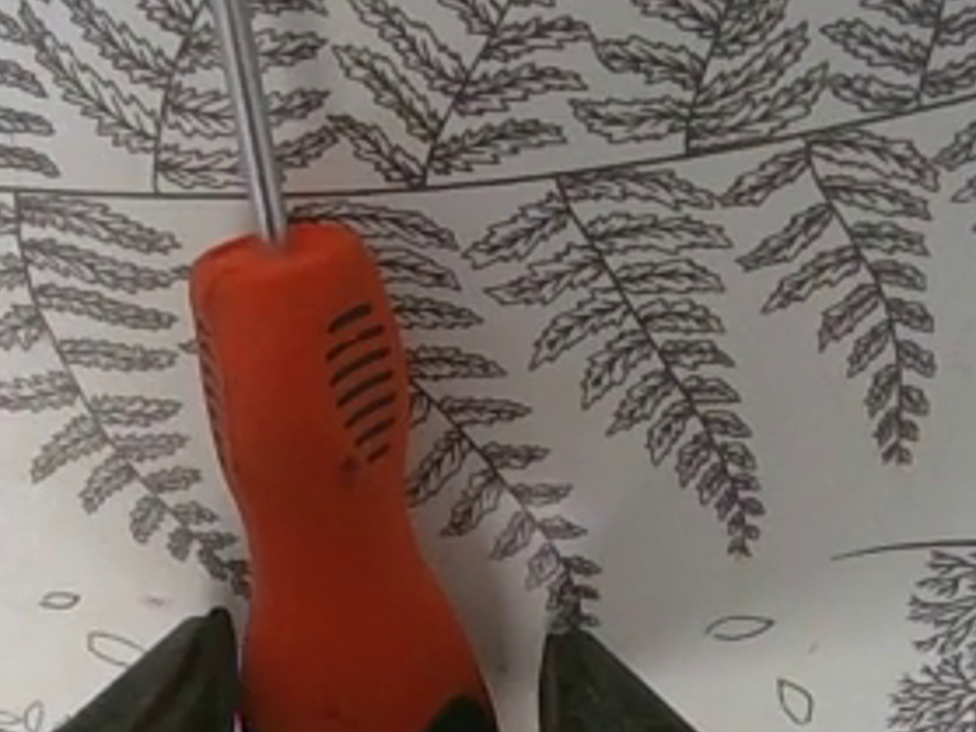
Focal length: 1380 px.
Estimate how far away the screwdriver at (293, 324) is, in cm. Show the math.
Physical size ~ 1.8 cm
Edges: (195, 348), (389, 301)
Size in pixels = sqrt((389 - 195)**2 + (348 - 301)**2) = 200 px
Depth = focal length * physical size / size in pixels = 1380 * 1.8 / 200 = 12.4 cm
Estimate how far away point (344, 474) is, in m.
0.122
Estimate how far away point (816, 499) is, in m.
0.137
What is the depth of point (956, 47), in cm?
11.3
